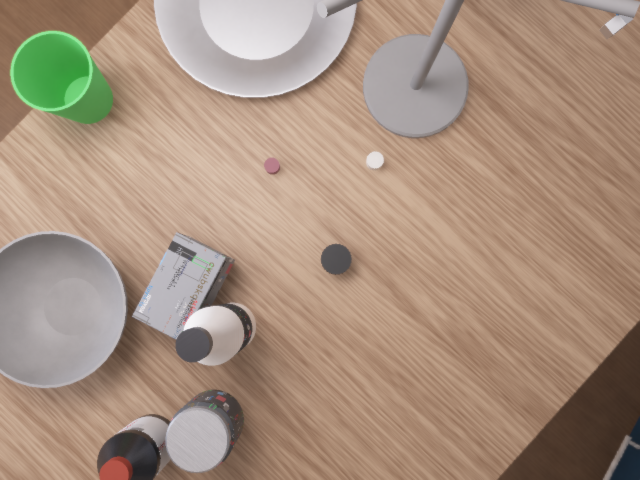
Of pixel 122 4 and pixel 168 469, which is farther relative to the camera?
pixel 122 4

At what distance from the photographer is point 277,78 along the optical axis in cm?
77.2

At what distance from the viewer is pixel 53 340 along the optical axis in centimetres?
75.8

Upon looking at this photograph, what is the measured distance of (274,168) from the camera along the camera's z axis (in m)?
0.763

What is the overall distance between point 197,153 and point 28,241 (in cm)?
22.6

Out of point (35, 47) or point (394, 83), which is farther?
point (394, 83)

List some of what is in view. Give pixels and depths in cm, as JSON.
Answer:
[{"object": "box", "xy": [182, 284], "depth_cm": 69.4}, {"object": "cap", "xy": [336, 259], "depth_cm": 74.0}]

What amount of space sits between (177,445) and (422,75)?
0.499 metres

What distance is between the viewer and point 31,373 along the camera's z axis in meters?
0.713

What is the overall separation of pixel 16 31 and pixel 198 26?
90.8cm

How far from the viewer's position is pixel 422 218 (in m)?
0.772

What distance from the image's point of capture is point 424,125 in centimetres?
76.6

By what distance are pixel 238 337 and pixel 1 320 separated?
32.0 centimetres

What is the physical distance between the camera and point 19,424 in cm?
75.8

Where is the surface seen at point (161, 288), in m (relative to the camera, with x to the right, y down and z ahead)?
(-0.181, 0.055, 0.693)

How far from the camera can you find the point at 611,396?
138.5cm

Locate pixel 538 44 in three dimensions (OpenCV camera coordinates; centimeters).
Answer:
(28.2, -25.3, 78.7)

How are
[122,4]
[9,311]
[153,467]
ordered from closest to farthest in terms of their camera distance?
[153,467], [9,311], [122,4]
